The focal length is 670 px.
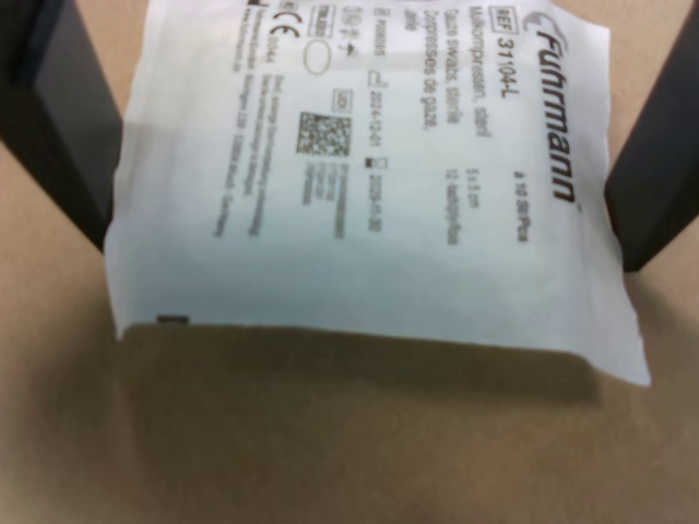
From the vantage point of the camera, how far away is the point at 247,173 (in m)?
0.106

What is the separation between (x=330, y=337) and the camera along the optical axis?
0.385 feet

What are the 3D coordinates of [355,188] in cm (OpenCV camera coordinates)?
(0.0, -1.1, 10.5)

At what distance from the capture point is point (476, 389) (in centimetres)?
11.1

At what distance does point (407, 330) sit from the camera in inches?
3.96

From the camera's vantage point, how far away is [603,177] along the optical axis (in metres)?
0.121

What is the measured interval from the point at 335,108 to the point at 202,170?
24 mm

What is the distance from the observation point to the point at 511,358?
114 millimetres

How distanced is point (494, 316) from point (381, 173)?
2.8 cm

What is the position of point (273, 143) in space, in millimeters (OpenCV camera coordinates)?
(-13, -19, 108)

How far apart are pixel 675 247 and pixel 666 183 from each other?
0.098 feet

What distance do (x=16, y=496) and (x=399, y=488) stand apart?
0.059m

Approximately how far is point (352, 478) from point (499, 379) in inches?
1.14

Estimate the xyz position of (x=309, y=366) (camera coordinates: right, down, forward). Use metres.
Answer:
(-0.007, 0.018, 0.115)

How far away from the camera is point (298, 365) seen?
11.5cm

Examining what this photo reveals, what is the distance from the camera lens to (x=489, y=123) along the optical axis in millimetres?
109

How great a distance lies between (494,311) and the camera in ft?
0.329

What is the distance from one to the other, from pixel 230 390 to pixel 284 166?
38 mm
